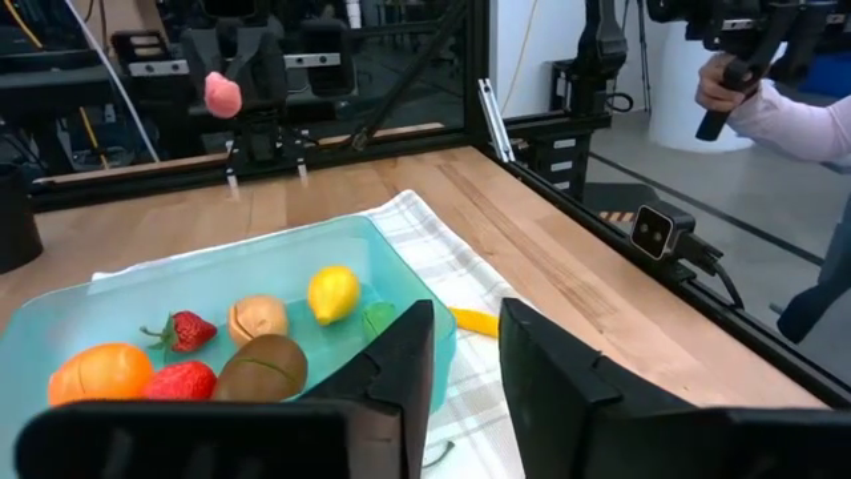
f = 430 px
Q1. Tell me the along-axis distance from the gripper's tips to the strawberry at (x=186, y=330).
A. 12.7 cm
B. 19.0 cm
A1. B

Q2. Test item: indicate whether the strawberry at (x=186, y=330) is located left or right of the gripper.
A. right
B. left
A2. B

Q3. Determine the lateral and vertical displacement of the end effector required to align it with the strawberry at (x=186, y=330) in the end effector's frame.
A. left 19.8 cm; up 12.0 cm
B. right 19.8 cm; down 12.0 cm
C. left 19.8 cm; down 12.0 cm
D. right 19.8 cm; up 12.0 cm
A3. C

